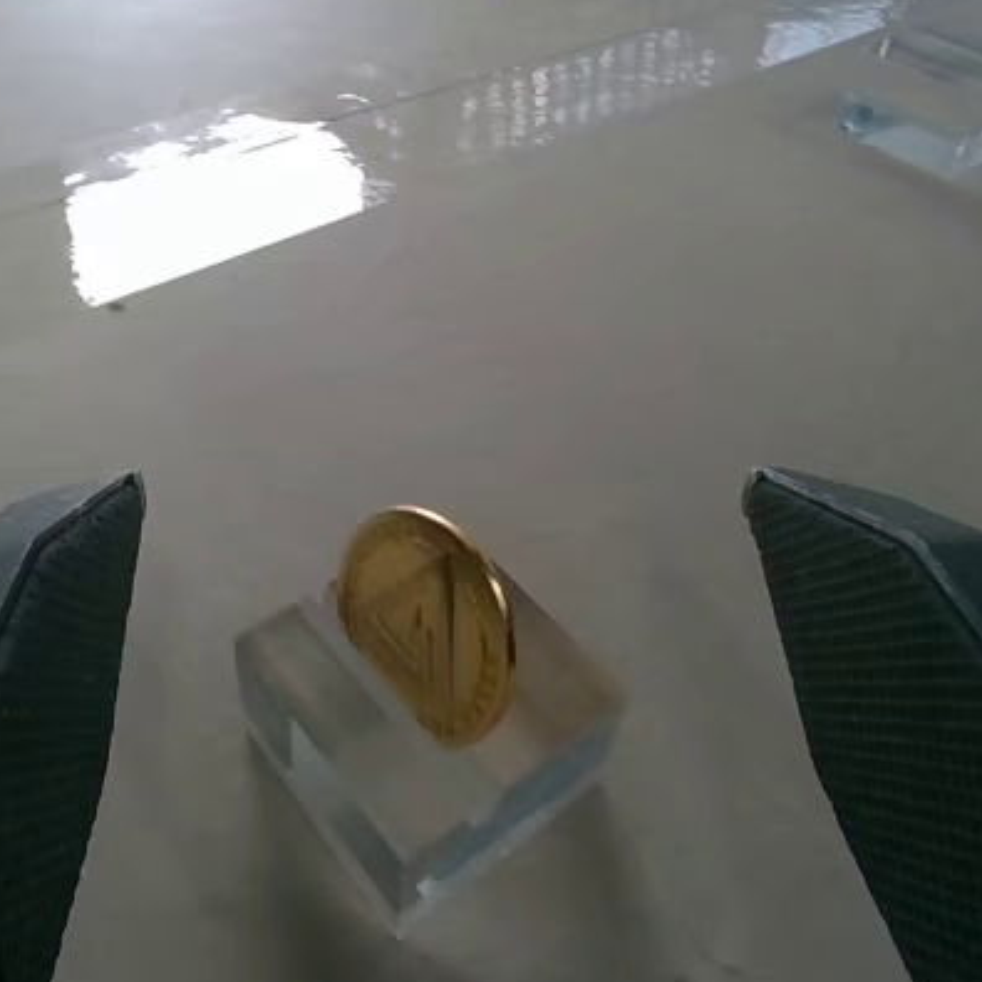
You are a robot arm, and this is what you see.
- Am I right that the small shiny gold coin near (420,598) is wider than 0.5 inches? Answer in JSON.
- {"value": true}
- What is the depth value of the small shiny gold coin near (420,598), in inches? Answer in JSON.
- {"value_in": 4.2}
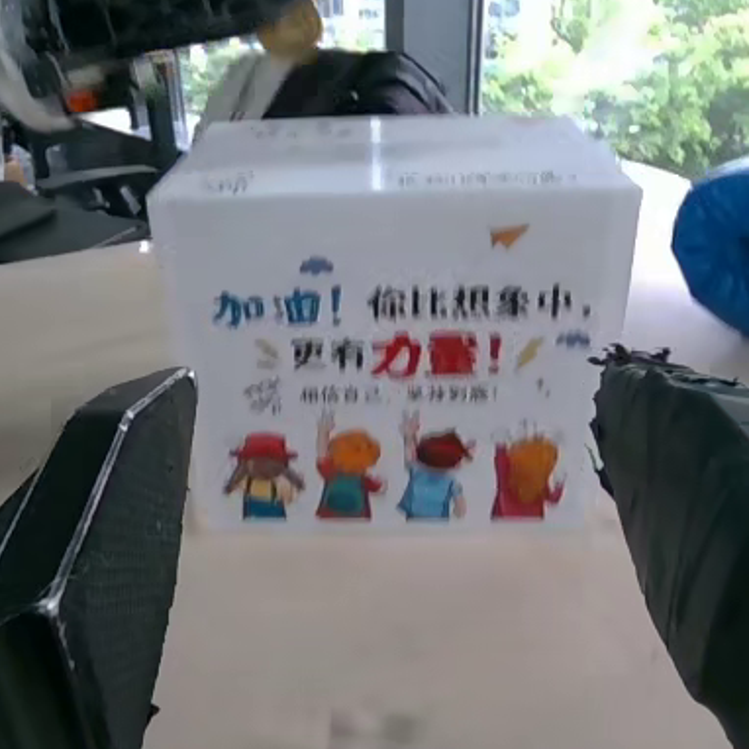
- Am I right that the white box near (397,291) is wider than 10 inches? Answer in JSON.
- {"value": false}
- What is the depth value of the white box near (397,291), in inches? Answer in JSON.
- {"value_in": 10.3}
